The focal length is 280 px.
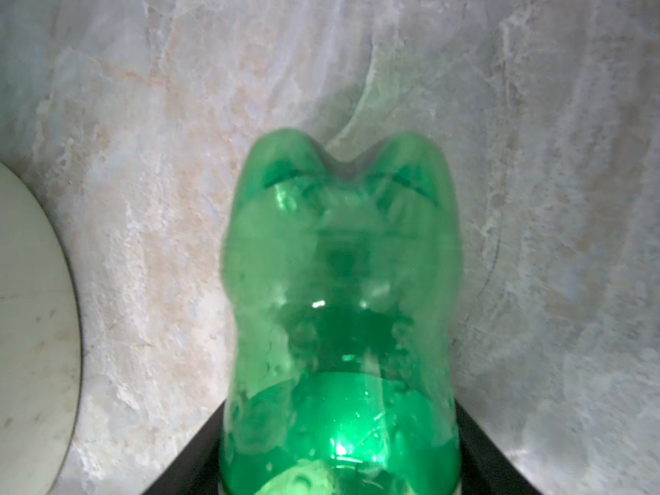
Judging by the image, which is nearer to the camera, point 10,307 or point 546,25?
point 546,25

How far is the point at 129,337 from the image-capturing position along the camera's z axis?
0.446ft

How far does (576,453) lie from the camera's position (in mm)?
89

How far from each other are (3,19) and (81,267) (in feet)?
0.462

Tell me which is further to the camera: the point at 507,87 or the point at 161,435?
the point at 161,435

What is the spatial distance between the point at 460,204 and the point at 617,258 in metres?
0.049

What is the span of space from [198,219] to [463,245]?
0.110m

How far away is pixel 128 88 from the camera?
0.137 m

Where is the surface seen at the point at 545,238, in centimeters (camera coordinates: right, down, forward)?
(7.2, -0.3, 9.1)

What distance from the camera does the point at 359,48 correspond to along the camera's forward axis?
0.352 feet

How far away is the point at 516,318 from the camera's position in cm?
9.4

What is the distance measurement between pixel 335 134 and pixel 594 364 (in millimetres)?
115

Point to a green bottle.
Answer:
(340, 300)

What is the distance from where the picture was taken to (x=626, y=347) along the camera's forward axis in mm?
86

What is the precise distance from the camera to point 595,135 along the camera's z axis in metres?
0.087

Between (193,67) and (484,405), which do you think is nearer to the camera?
(484,405)

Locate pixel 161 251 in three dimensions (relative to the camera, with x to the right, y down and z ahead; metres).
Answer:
(-0.078, 0.001, 0.131)

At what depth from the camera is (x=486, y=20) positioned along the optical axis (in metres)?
0.096
